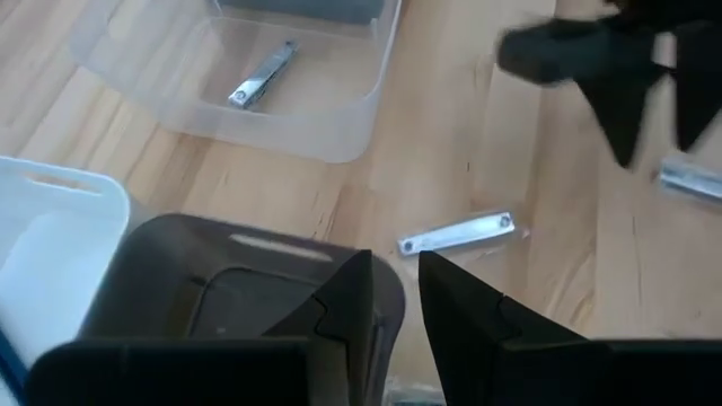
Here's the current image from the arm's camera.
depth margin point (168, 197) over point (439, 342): 18.6cm
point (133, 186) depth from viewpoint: 27.5cm
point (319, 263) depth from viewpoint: 20.8cm
